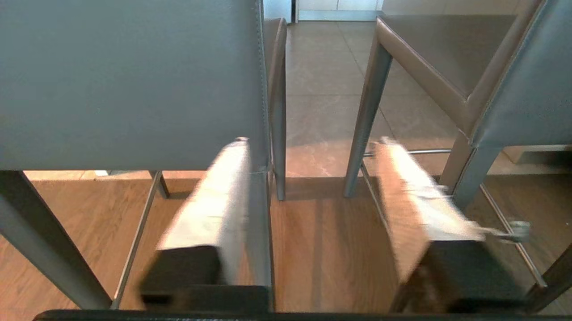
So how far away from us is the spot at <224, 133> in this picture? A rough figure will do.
Estimated at 27 cm.
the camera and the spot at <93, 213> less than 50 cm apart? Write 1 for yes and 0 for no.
0
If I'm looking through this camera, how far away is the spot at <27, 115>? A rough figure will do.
25 cm or so.
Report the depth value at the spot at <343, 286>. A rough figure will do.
I'd say 76 cm.
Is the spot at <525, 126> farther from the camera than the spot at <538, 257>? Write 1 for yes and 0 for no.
0
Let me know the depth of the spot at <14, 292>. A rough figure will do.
72 cm.
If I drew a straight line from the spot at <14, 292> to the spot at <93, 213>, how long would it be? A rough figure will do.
Estimated: 26 cm.
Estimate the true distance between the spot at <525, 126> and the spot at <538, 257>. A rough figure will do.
Approximately 72 cm.
